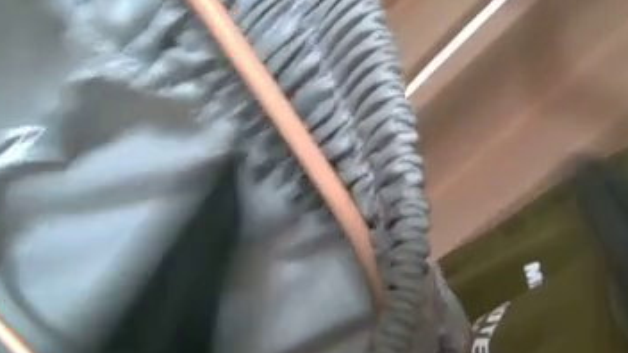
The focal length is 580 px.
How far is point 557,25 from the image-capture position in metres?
0.623

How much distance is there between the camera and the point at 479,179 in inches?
29.30

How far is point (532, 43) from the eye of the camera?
646mm

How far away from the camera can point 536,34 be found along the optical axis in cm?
64.1

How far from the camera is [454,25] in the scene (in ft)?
2.279

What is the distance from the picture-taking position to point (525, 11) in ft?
2.103

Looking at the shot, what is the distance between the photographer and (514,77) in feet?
2.206

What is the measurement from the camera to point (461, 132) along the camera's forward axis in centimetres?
74.0
